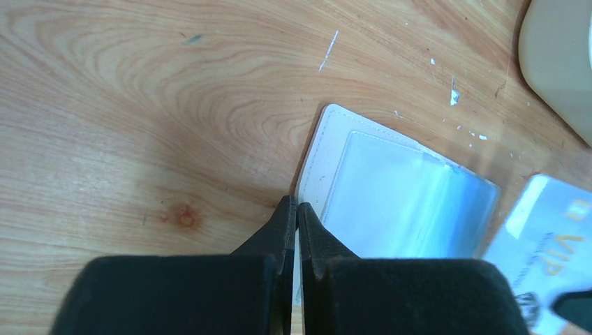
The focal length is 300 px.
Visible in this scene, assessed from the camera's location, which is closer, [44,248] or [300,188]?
[44,248]

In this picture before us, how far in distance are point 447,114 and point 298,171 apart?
0.107 metres

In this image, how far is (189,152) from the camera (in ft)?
0.424

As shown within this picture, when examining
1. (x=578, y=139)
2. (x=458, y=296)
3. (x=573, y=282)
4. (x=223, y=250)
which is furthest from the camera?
(x=578, y=139)

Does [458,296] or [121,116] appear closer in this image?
[458,296]

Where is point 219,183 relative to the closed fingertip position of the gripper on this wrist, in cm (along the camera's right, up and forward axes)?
(-3.6, 1.3, -1.3)

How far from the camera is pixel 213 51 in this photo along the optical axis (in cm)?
12.7

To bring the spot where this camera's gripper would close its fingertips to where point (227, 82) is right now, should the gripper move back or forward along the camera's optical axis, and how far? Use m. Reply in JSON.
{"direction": "back", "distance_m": 0.018}

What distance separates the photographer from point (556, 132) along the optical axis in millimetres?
246

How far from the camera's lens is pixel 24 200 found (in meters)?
0.108

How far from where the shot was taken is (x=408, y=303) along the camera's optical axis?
0.032 m

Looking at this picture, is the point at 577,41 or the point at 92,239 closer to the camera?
the point at 92,239

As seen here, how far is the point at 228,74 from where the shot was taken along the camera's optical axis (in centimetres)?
13.1

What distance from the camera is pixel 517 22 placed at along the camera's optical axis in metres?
0.205

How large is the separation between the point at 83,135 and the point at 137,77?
30mm

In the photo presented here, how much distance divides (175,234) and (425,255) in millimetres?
153

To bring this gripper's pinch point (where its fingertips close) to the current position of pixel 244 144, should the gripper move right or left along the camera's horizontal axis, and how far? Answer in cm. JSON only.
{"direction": "left", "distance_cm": 2.5}

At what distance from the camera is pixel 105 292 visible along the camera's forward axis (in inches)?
1.26

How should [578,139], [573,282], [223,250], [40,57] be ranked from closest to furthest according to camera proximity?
[40,57] → [223,250] → [573,282] → [578,139]

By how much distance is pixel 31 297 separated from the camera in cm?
11.3

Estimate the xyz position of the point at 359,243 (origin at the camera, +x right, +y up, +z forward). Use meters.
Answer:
(0.033, -0.042, 0.171)

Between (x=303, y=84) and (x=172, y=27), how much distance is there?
0.200 ft

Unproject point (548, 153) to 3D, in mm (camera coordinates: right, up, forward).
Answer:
(205, 14, 246)

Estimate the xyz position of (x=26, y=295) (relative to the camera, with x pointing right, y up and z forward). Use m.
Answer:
(-0.104, -0.047, 0.113)

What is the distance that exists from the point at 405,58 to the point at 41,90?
0.168 m

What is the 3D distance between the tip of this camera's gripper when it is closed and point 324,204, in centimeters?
1.6

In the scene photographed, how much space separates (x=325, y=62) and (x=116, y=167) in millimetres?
105
